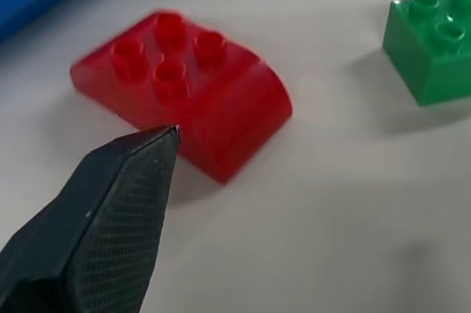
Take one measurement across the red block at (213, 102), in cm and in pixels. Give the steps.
Actual size ≈ 5.1 cm
Endpoints: (114, 38), (268, 138)
Size in the image = √((268 − 114)² + (138 − 38)²) = 184 px
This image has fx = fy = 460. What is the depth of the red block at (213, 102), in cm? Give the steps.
Depth = focal length × actual size ÷ size in the image = 460 × 5.1 ÷ 184 = 12.8 cm
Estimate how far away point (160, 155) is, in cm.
9.0
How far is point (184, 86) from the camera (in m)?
0.12
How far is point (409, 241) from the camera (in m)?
0.11
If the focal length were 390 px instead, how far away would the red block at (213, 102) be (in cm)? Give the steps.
Depth = focal length × actual size ÷ size in the image = 390 × 5.1 ÷ 184 = 10.8 cm
